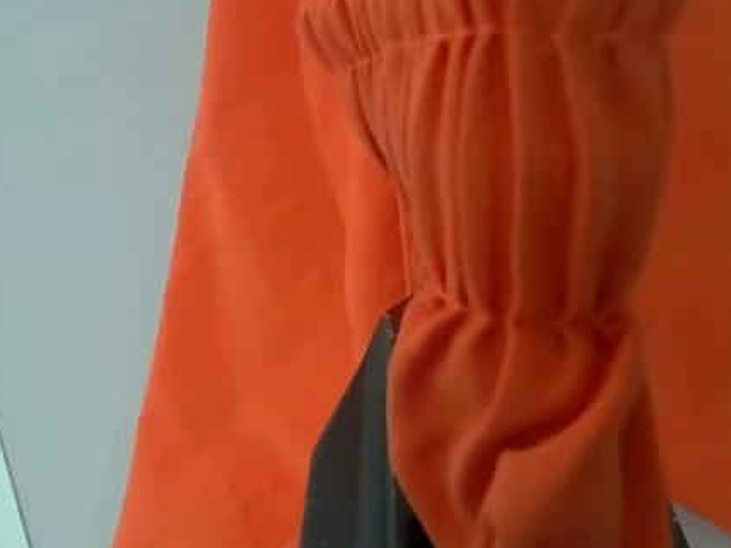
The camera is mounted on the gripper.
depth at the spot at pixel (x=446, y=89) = 0.064 m
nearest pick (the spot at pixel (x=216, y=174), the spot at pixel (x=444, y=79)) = the spot at pixel (x=444, y=79)
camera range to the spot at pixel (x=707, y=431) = 0.143 m
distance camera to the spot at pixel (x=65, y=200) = 0.233 m
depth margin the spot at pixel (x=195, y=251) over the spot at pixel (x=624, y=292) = 0.109 m
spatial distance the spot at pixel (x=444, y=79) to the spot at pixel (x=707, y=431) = 0.117 m
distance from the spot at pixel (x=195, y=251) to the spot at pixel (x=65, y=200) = 0.089 m
